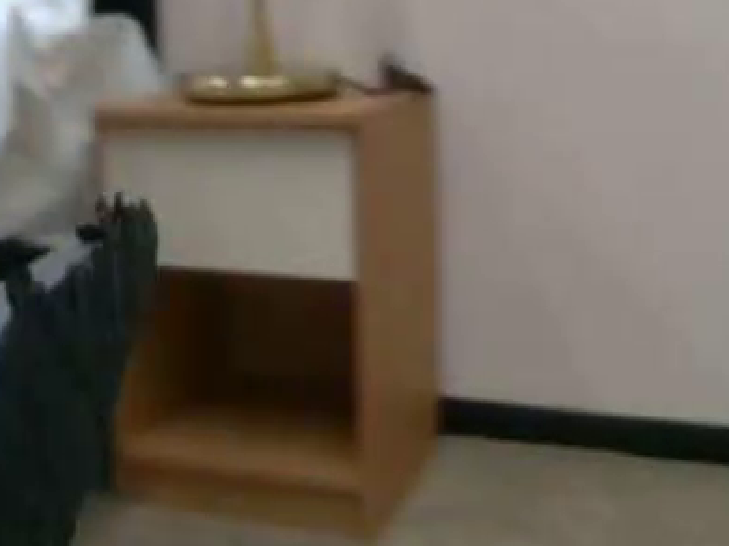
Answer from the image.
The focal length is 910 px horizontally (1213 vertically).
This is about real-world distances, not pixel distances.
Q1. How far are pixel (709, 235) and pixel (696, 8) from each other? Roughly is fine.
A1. 25cm

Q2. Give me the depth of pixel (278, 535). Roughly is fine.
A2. 124cm

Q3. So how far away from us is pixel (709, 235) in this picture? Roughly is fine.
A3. 129cm

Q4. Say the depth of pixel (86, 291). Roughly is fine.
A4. 10cm

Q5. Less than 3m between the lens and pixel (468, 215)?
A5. yes

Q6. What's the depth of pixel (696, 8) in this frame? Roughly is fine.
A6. 126cm

